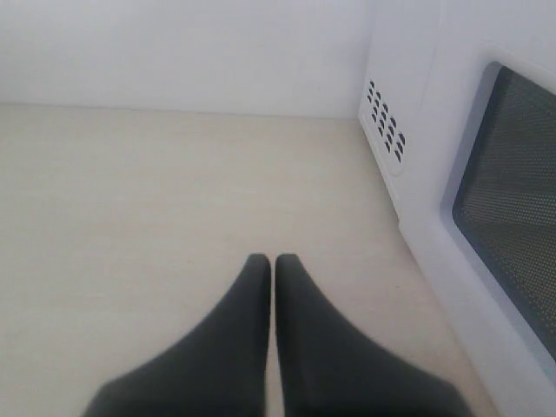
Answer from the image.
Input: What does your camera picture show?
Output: It shows my dark gripper fingers over a bare, light-coloured surface, with a white panel with vent-like holes and a dark section on the right.
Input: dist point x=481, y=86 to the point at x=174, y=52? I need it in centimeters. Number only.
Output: 44.4
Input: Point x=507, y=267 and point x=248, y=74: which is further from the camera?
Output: point x=248, y=74
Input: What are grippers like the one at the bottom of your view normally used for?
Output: Grasping and holding objects.
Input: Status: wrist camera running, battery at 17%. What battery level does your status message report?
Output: My battery is at 17%.
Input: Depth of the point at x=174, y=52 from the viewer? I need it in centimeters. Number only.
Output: 61.1
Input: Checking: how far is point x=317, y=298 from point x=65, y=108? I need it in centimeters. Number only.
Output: 68.6
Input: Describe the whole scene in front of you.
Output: I see a mostly empty, pale beige surface with a plain white upright surface behind it. On the right is a white panel with a group of small oval holes and a dark, grey-framed section. The dark fingers of my gripper reach in from the bottom edge.
